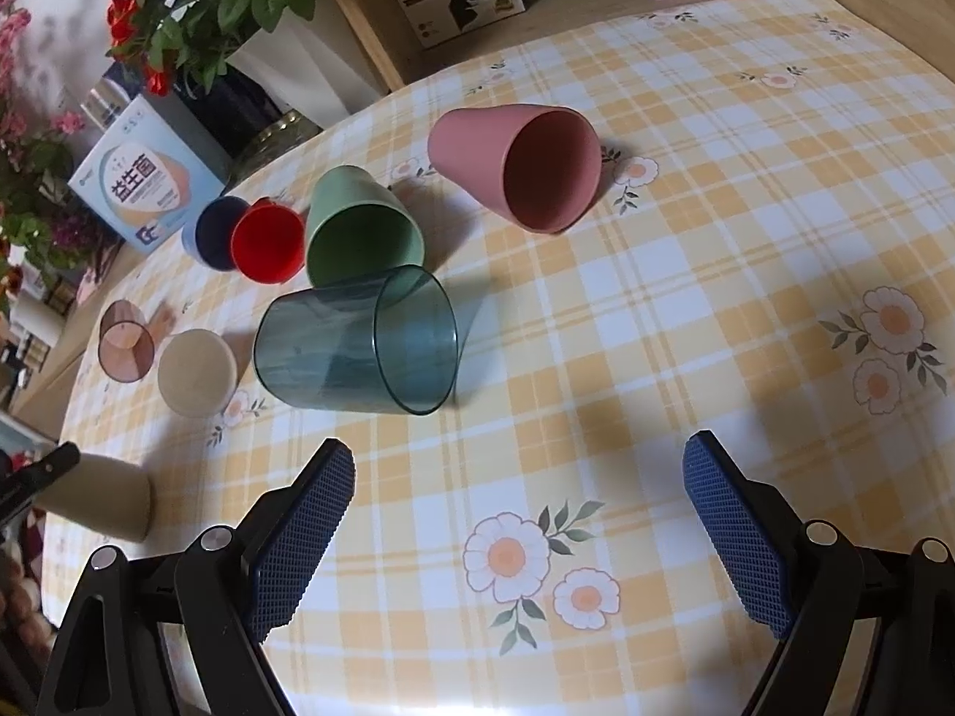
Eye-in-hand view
Taking horizontal pixel position as a number rising toward the right, does the pink cup @ [531, 162] score higher than the dark teal translucent cup @ [365, 343]?
=> Yes.
Relative to the pink cup @ [531, 162], does the dark teal translucent cup @ [365, 343] belong to the background or the foreground of the shot?
=> The foreground.
Which image direction, left or right, takes a centred tool away from the blue cup @ [207, 234]?
=> Right.
Quick one: tapping the dark teal translucent cup @ [365, 343] to move it farther from the blue cup @ [207, 234]. right or left side, as seen in the image?
=> Left.
Taking image rows numbered from the top, is the row of the dark teal translucent cup @ [365, 343] minus the row of the pink cup @ [531, 162] positive or negative?
=> Positive.
In a camera frame with z pointing forward, is the z-offset from the dark teal translucent cup @ [365, 343] to the red cup @ [267, 237] negative or positive?
=> Positive.
